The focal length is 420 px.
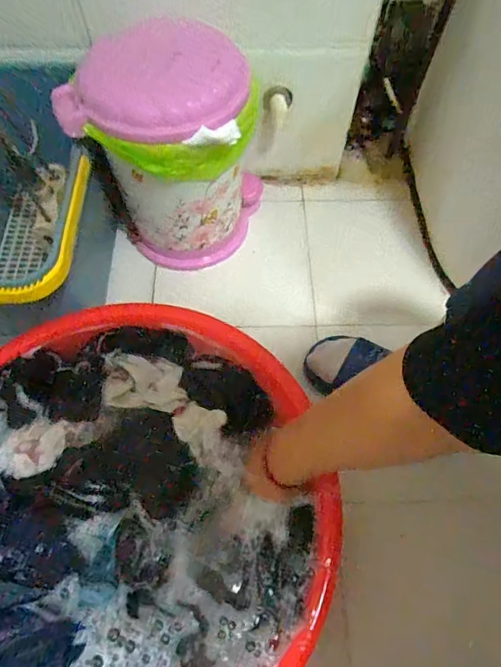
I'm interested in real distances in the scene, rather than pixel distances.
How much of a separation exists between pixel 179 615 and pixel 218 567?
58 mm

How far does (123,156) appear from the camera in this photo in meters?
0.584

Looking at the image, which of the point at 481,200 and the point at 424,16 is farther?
the point at 481,200

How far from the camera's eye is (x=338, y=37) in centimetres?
67.9

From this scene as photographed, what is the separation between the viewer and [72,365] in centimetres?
56.6

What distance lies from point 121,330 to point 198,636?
14.71 inches

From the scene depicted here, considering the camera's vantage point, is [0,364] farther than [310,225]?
No

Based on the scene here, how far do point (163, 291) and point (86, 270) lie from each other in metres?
0.156

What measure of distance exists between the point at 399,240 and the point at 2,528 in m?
0.799

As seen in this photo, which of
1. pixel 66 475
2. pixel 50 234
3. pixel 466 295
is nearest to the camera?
pixel 466 295

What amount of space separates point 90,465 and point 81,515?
5.5 centimetres

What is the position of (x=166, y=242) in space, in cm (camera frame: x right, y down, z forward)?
(-15.5, -16.8, 77.5)

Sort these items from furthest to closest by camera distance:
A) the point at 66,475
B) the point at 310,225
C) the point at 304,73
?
the point at 310,225, the point at 304,73, the point at 66,475

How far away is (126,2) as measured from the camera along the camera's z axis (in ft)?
2.039

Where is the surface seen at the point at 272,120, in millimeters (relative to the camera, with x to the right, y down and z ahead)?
(42, -416, 821)

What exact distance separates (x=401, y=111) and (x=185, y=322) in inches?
25.40

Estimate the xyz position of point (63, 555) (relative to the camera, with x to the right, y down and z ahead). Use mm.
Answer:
(-205, 243, 461)

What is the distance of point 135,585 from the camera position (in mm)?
447

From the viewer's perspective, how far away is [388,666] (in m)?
0.560

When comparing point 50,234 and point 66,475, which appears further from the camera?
point 50,234

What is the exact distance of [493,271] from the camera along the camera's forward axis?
276mm

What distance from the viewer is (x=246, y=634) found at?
0.423 meters

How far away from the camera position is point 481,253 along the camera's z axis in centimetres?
104.3
